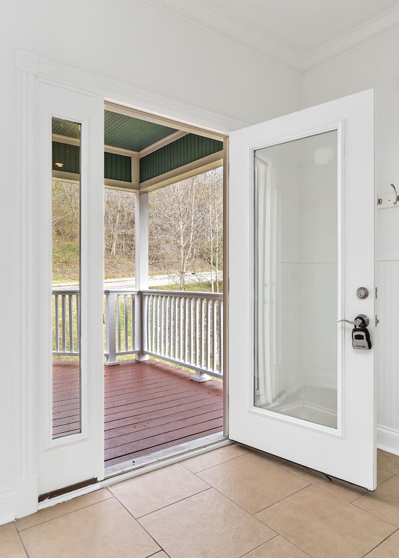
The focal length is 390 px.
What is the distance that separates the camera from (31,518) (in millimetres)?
1812

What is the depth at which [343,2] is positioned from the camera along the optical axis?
2393 millimetres

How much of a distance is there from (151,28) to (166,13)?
0.16 metres

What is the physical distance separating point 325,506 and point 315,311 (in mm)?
1027

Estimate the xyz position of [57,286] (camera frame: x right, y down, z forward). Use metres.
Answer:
(-0.74, 0.04, 2.00)

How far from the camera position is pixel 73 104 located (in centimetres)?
200

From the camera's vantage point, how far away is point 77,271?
6.77ft

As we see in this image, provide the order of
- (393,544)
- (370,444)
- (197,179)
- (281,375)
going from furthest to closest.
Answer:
(197,179)
(281,375)
(370,444)
(393,544)

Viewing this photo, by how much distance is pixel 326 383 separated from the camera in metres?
2.26

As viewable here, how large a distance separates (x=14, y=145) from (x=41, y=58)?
46cm

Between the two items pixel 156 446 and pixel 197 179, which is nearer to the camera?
pixel 156 446

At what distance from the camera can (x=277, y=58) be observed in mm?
2869

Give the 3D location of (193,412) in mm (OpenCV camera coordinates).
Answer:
(-52, 1170, 3381)

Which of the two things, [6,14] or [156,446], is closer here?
[6,14]

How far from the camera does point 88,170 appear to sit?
2.07 meters

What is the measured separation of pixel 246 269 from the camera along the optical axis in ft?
8.35

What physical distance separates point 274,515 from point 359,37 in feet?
9.91

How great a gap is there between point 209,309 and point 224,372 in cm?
161

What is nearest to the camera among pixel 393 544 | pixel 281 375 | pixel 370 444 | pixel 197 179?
pixel 393 544

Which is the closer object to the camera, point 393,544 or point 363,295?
point 393,544

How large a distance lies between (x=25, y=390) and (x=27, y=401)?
0.05 metres

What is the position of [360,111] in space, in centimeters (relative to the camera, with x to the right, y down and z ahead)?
(84, -88, 202)

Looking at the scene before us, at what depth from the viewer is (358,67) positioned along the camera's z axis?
109 inches
